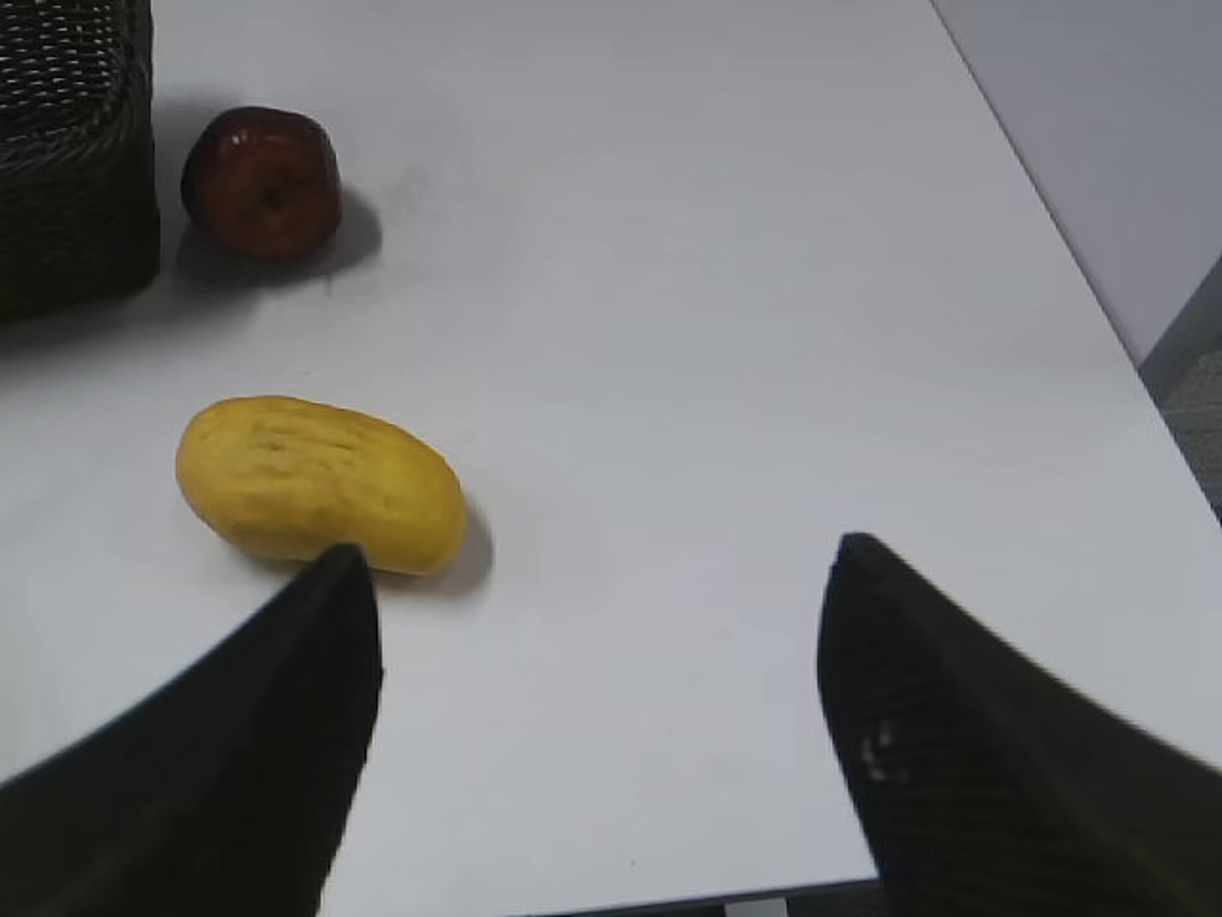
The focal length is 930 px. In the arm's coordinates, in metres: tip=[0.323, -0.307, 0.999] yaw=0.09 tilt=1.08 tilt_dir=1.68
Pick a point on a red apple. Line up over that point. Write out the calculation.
Red apple: pixel (260, 172)
Going straight down, the gripper lands: below the picture
Error right in the picture ≈ -0.153 m
Error up in the picture ≈ 0.295 m
Picture right, in the arm's axes = (cos(yaw), sin(yaw)) = (cos(0.09), sin(0.09)) = (0.996, 0.090)
Picture up, in the arm's axes = (-sin(yaw), cos(yaw)) = (-0.090, 0.996)
Move = error right * picture right + error up * picture up = -0.153 * (0.996, 0.090) + 0.295 * (-0.090, 0.996) = (-0.179, 0.280) m
Target = tip + move = (0.323, -0.307) + (-0.179, 0.280) = (0.144, -0.027) m
Distance to move = sqrt((-0.179)^2 + 0.280^2) = 0.332 m
Already lined up (within 0.02 m)? 0.332 >= 0.02, so no
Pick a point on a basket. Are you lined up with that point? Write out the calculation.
Basket: pixel (79, 195)
Going straight down, the gripper lands: below the picture
Error right in the picture ≈ -0.214 m
Error up in the picture ≈ 0.258 m
Picture right, in the arm's axes = (cos(yaw), sin(yaw)) = (cos(0.09), sin(0.09)) = (0.996, 0.090)
Picture up, in the arm's axes = (-sin(yaw), cos(yaw)) = (-0.090, 0.996)
Move = error right * picture right + error up * picture up = -0.214 * (0.996, 0.090) + 0.258 * (-0.090, 0.996) = (-0.236, 0.238) m
Target = tip + move = (0.323, -0.307) + (-0.236, 0.238) = (0.087, -0.069) m
Distance to move = sqrt((-0.236)^2 + 0.238^2) = 0.335 m
Lined up (within 0.02 m)? 0.335 >= 0.02, so no
